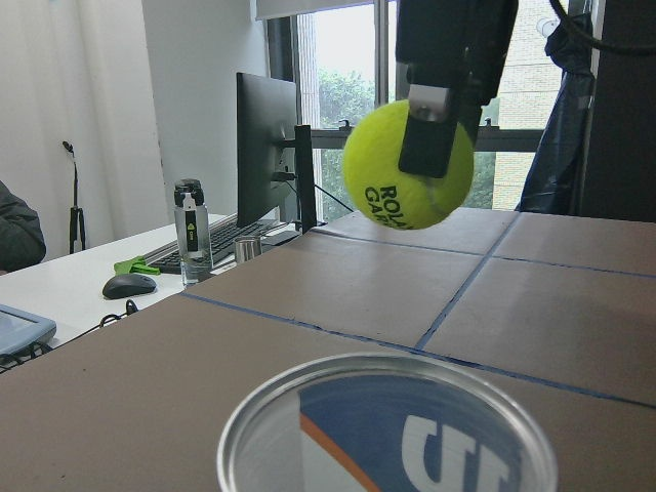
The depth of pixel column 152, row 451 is 41.8cm.
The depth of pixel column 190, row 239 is 102.6cm.
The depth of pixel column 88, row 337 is 62.9cm.
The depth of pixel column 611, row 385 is 48.9cm.
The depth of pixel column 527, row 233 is 105.7cm.
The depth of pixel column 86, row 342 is 61.5cm.
